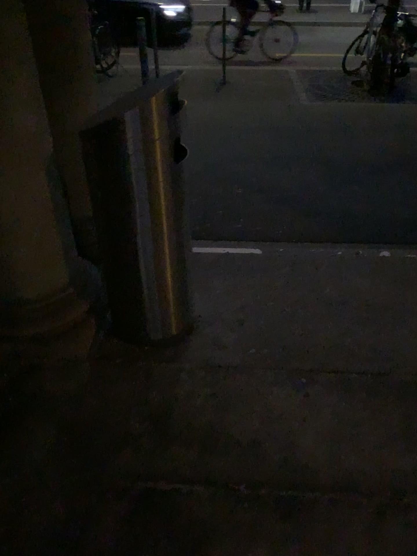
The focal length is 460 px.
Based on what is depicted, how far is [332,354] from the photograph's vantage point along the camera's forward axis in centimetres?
191

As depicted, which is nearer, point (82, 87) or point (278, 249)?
point (82, 87)

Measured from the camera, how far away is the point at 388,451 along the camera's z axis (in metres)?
1.53

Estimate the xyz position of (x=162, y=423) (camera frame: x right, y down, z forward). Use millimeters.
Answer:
(-160, 544, 1650)

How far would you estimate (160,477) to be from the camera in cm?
148

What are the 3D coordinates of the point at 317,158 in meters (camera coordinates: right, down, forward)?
(1.01, -1.05, 4.25)

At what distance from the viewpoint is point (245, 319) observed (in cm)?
211

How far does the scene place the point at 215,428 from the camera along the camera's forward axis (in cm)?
163

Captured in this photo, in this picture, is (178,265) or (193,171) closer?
(178,265)

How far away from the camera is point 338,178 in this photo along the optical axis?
12.7ft

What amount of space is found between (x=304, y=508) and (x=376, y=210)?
2464mm

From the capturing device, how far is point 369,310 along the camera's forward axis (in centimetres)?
213

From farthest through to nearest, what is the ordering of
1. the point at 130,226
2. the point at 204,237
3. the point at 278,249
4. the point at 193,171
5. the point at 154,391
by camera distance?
the point at 193,171 → the point at 204,237 → the point at 278,249 → the point at 154,391 → the point at 130,226

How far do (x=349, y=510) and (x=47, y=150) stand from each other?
1.55 meters

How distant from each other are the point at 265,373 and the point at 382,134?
3909 millimetres

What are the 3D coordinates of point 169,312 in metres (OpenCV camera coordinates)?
(-0.16, 0.17, 1.90)

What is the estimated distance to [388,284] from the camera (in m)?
2.31

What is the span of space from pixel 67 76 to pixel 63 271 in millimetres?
880

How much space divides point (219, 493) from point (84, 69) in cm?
183

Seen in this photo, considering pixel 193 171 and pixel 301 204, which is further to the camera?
pixel 193 171

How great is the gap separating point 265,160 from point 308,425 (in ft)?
9.87

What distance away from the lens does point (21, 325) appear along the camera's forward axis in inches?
73.5

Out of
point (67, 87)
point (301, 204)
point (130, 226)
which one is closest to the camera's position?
point (130, 226)
